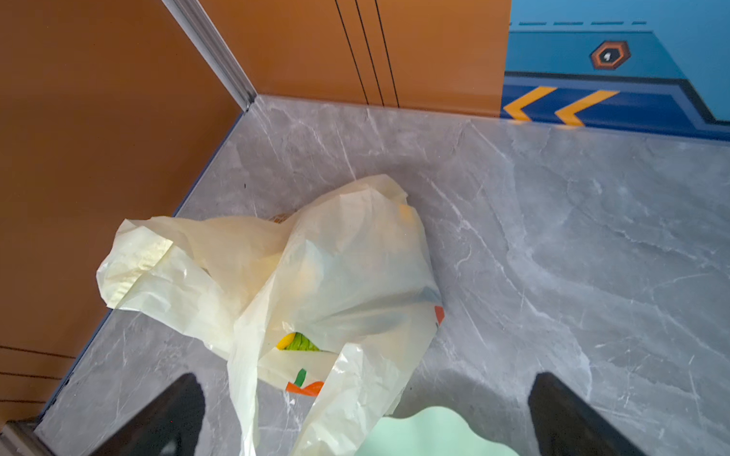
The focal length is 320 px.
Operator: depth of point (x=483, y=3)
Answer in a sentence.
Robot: The depth is 43.4 cm.
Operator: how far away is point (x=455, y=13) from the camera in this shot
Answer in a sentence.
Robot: The camera is 46.0 cm from point (x=455, y=13).
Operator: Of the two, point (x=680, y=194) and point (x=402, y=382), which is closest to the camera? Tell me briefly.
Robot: Closer: point (x=402, y=382)
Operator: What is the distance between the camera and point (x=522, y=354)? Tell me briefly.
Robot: Maybe 40.6 cm.
